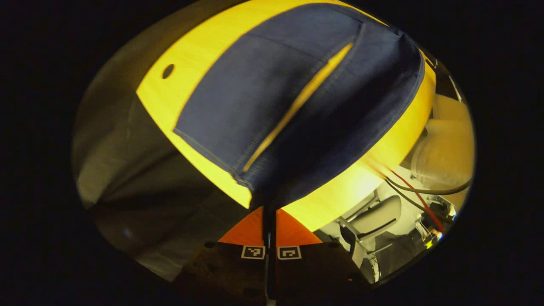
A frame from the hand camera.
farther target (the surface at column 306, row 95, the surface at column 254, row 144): the surface at column 254, row 144
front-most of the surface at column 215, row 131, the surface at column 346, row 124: the surface at column 346, row 124
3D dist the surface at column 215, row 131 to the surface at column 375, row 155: 32cm
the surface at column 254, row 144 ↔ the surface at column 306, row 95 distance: 13cm
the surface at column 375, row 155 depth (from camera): 22cm
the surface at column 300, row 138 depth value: 21cm
